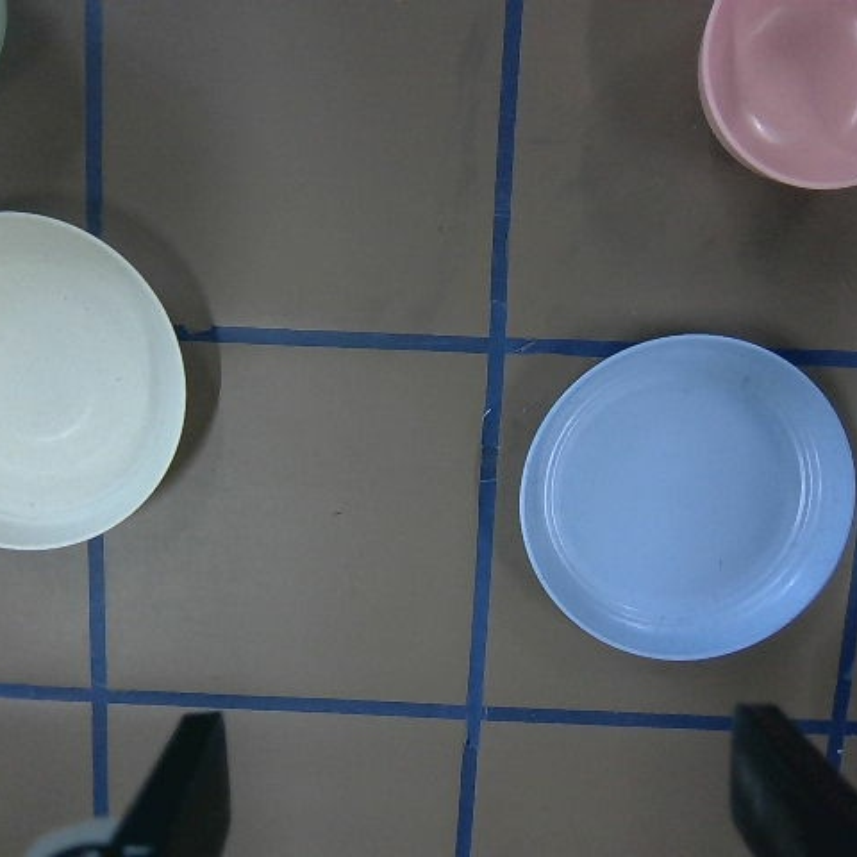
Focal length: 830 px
Right or left: which direction should I push the cream plate at x=18, y=381 to widen its gap from the photo's centre line? Format: JSON
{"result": "left"}
For the quickest grab of the blue plate at x=690, y=497, should the gripper parked at the right or left edge of the picture be used? Format: JSON
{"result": "right"}
